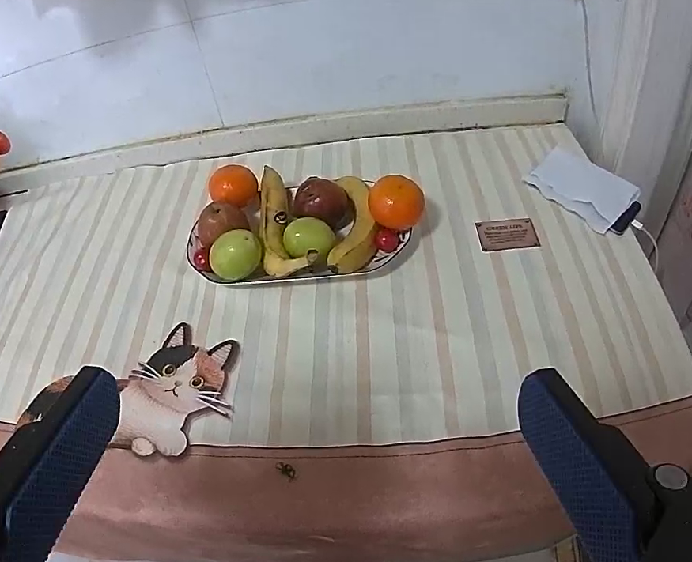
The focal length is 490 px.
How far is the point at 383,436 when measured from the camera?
0.44m

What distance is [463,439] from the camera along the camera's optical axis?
427 millimetres

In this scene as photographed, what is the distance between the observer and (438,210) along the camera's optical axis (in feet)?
2.02

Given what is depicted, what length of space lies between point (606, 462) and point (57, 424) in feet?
0.36

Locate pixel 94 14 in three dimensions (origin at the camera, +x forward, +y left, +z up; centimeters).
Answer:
(55.3, 35.4, 37.1)

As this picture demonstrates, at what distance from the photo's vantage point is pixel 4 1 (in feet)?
1.66

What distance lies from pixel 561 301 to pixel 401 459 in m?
0.25

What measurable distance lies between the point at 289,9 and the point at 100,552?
29.12 inches

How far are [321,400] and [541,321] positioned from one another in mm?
243

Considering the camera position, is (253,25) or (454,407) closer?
(454,407)

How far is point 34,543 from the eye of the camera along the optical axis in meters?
0.07

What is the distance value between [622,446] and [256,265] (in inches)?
18.92

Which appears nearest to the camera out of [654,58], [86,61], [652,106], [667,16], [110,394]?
[110,394]

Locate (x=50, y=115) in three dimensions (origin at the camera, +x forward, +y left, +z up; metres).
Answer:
(0.678, 0.493, 0.268)

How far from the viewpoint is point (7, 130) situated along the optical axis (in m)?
0.69

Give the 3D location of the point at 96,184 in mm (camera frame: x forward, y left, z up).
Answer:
(748, 425, 158)

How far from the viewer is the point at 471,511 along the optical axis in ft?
1.25

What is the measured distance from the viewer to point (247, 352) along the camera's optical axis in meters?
0.51

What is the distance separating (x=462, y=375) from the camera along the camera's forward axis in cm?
46.8

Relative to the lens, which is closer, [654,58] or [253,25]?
[654,58]

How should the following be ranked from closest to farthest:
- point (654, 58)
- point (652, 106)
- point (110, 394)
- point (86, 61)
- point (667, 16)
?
1. point (110, 394)
2. point (667, 16)
3. point (654, 58)
4. point (652, 106)
5. point (86, 61)

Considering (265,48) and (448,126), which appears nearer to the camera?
(265,48)

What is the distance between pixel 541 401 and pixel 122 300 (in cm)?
57.0
